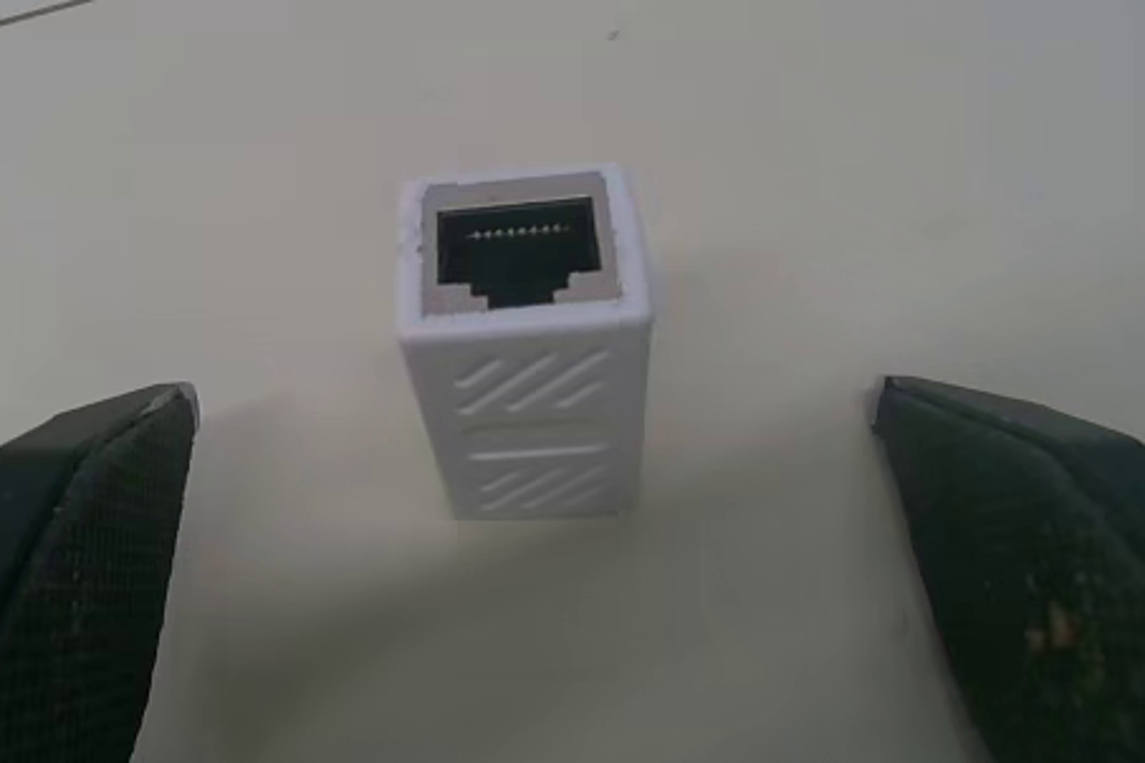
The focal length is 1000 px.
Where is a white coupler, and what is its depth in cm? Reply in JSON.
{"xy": [527, 337], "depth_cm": 8.4}
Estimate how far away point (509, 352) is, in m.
0.086
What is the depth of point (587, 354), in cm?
8.6
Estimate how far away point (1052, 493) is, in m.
0.070
